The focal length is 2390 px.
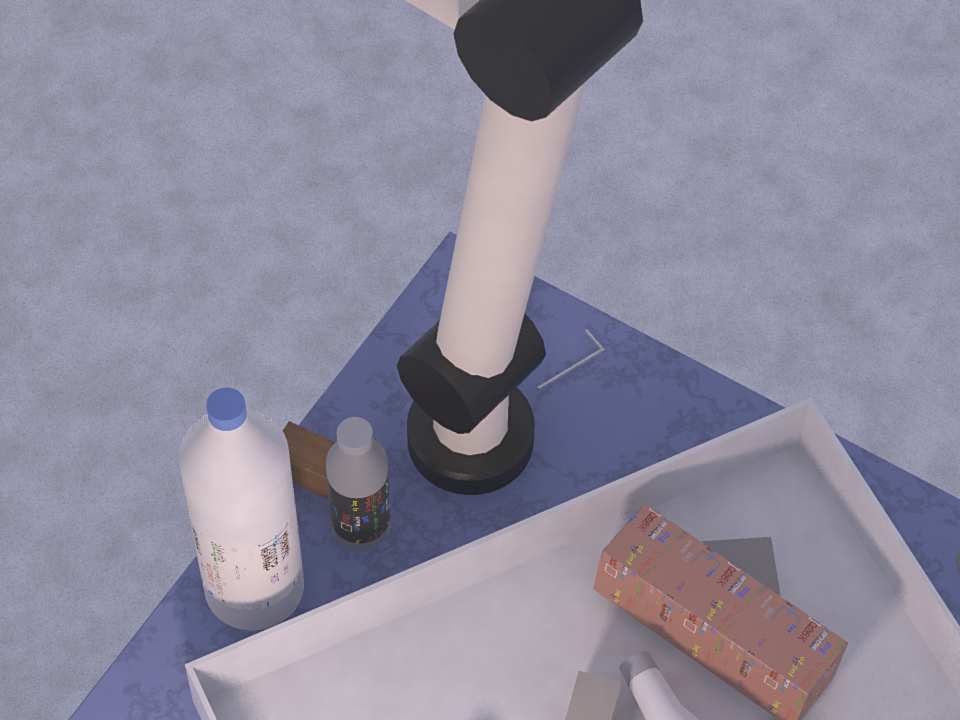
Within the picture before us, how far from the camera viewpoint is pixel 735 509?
2.152 metres

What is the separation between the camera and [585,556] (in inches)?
83.67

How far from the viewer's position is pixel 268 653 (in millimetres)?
2032

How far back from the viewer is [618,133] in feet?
10.611

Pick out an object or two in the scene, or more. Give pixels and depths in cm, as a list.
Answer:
- hex key (577, 364): 223.1 cm

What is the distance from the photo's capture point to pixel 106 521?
2.914 metres

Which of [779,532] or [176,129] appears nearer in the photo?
[779,532]

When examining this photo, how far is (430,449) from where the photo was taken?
2145 millimetres

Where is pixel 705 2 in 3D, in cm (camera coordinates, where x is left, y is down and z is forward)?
(-31.6, -50.1, 335.8)

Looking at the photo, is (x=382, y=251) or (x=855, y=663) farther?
(x=382, y=251)

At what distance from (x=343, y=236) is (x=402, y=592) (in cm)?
114.9

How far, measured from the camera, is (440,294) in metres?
2.275

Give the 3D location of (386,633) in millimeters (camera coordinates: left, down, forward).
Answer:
(81, 238, 2084)

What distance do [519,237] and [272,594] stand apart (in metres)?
0.423

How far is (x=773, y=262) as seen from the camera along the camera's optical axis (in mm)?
3125

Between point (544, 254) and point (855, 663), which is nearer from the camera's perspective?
point (855, 663)

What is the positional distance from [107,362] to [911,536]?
1.248 m

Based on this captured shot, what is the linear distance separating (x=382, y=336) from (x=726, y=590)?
0.432 metres
